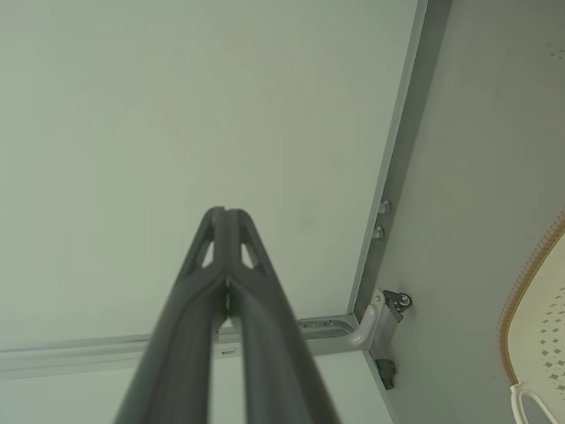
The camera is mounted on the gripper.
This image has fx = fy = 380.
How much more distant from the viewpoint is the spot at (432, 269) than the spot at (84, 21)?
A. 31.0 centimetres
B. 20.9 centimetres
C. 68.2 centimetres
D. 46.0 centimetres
A

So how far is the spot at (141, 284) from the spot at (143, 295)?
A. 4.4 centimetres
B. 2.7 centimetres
A

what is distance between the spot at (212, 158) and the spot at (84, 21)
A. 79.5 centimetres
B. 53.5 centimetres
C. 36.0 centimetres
C

